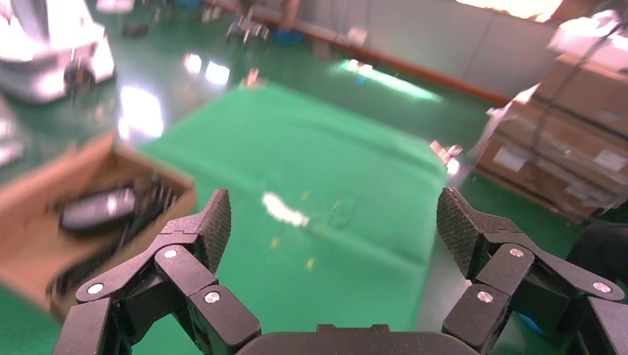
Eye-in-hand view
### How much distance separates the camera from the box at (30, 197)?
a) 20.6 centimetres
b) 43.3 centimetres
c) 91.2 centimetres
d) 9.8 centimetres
b

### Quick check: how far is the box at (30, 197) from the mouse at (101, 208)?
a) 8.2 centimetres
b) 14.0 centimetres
a

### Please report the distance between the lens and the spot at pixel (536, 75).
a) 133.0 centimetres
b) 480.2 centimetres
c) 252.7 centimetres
c

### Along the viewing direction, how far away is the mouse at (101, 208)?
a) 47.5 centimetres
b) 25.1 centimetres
a

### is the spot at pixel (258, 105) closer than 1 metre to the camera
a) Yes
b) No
a

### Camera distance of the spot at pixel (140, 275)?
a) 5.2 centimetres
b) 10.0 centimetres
b

